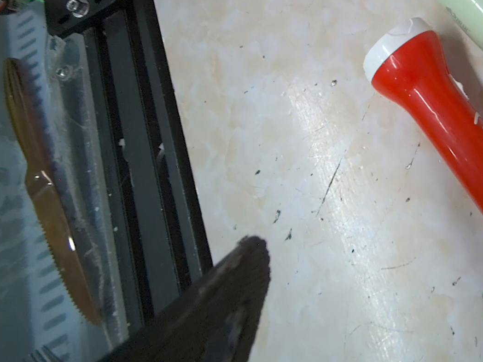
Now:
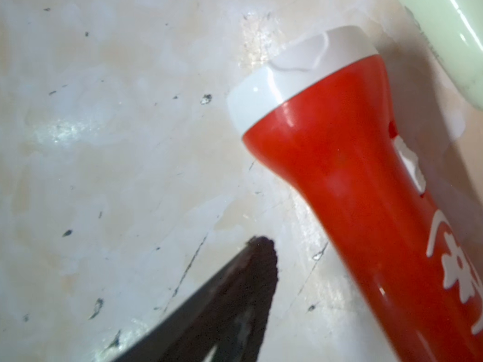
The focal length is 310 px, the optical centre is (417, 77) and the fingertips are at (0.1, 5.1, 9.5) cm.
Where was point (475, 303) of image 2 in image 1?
out of view
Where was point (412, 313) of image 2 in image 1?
[470, 154]
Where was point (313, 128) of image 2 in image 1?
[406, 67]
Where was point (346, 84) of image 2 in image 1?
[420, 44]
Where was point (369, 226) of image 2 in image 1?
[440, 111]
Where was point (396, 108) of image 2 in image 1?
[448, 62]
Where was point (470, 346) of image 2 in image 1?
out of view
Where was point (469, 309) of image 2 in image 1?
out of view
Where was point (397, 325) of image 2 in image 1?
[463, 163]
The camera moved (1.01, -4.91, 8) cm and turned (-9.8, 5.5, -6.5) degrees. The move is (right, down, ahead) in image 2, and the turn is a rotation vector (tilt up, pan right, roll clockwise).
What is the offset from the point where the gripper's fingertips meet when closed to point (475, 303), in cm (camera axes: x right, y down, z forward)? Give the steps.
In image 1: out of view, so can't triangulate
Depth ≈ 9.1 cm
Right of the camera ≈ 1.7 cm
Down from the camera ≈ 6.2 cm
From the fingertips = (right, down, depth) - fingertips = (1.7, 6.2, 9.1) - (0.1, 5.1, 9.5) = (1.6, 1.1, -0.4) cm
Would closing now pinch that exact spot? yes
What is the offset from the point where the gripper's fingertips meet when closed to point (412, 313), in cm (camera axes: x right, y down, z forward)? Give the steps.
In image 1: (470, 154)
Lens distortion: small
With the camera's turn undone = (470, 154) rotated by (9.8, -5.5, 6.5) degrees = (433, 103)
Parallax in y = 103 - 313 = -210 px
Pixels from centre = 103 - 77 = 26 px
Depth = (focal length × move down - pixels from centre × move ahead) / parallax = (310 × (-4.91) - 26 × 8) / (-210) = (-1522.1 - 208) / (-210) = -1730.1 / (-210) = 8.2 cm
Right of the camera ≈ -0.1 cm
Down from the camera ≈ 5.9 cm
From the fingertips = (right, down, depth) - fingertips = (-0.1, 5.9, 8.2) - (0.1, 5.1, 9.5) = (-0.2, 0.8, -1.3) cm
Would closing now pinch that exact spot? yes
